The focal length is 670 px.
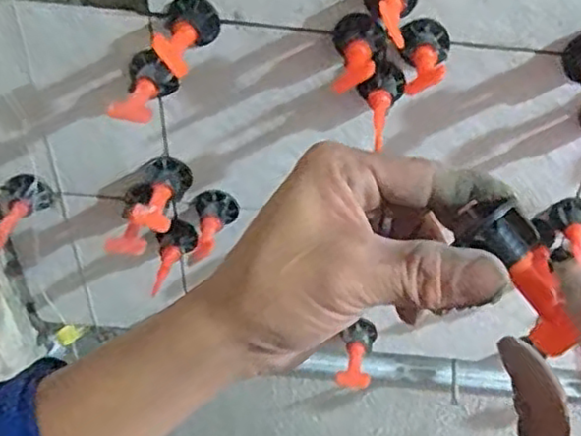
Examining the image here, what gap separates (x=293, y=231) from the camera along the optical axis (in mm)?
250

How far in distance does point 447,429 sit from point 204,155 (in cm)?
40.5

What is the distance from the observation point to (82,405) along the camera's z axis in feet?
0.915

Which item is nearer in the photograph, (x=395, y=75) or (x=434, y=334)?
(x=395, y=75)

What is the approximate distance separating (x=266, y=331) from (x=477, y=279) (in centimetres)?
7.9

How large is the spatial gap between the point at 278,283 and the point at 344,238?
0.029 meters

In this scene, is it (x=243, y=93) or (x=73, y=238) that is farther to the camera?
(x=73, y=238)

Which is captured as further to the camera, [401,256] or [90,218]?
[90,218]

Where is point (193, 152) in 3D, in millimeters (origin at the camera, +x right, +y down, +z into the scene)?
(-68, -47, 489)

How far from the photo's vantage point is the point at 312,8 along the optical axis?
1.337ft

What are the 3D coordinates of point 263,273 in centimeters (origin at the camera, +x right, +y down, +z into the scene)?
(-0.9, 2.0, 24.9)

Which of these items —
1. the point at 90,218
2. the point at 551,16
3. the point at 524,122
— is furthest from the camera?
the point at 90,218

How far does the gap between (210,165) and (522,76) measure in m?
0.227

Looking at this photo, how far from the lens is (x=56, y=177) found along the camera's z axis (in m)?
0.527

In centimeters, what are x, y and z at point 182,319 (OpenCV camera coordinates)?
(-4.1, 3.9, 26.7)

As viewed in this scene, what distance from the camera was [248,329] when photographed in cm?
25.3

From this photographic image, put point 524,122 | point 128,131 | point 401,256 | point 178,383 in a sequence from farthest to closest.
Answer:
point 128,131 → point 524,122 → point 178,383 → point 401,256

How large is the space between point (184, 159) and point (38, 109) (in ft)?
0.339

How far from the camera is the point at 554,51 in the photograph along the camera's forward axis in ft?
1.313

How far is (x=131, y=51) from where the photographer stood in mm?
447

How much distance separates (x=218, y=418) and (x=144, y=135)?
0.368 m

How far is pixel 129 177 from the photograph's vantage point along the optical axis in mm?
514

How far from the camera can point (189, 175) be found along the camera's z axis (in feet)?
1.643
